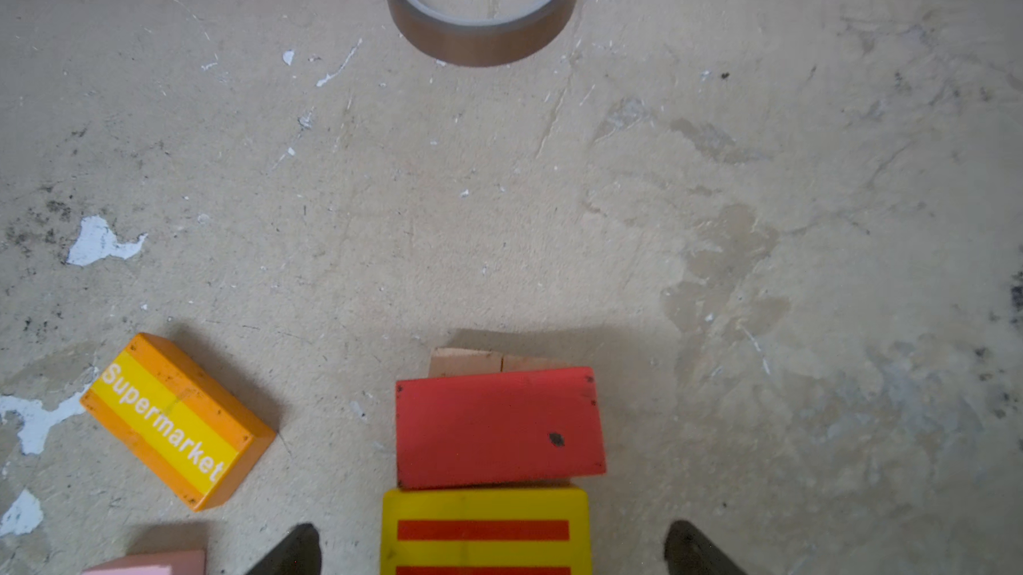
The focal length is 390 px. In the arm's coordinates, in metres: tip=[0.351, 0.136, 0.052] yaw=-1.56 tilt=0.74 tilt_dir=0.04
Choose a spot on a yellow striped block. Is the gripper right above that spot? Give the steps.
Yellow striped block: at (484, 550)
Spot straight below the gripper: (487, 534)
Error right in the image ~ -0.001 m
Error up in the image ~ -0.003 m
Image right, in the arm's axes = (cos(yaw), sin(yaw)) = (cos(-1.56), sin(-1.56)) = (0.011, -1.000)
Image up, in the arm's axes = (-sin(yaw), cos(yaw)) = (1.000, 0.011)
Move = error right * image right + error up * image up = -0.001 * (0.011, -1.000) + (-0.003) * (1.000, 0.011) = (-0.003, 0.001) m
New position = tip + move = (0.351, 0.136) + (-0.003, 0.001) = (0.348, 0.137) m
Distance to move = sqrt((-0.003)**2 + 0.001**2) = 0.003 m
Lined up (within 0.02 m)? 0.003 < 0.02, so yes
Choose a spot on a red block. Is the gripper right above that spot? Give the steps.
Red block: at (498, 427)
Spot straight below the gripper: (487, 534)
Error right in the image ~ 0.003 m
Error up in the image ~ 0.027 m
Image right, in the arm's axes = (cos(yaw), sin(yaw)) = (cos(-1.56), sin(-1.56)) = (0.011, -1.000)
Image up, in the arm's axes = (-sin(yaw), cos(yaw)) = (1.000, 0.011)
Move = error right * image right + error up * image up = 0.003 * (0.011, -1.000) + 0.027 * (1.000, 0.011) = (0.027, -0.003) m
New position = tip + move = (0.351, 0.136) + (0.027, -0.003) = (0.378, 0.133) m
Distance to move = sqrt(0.027**2 + (-0.003)**2) = 0.027 m
Lined up (within 0.02 m)? 0.027 >= 0.02, so no
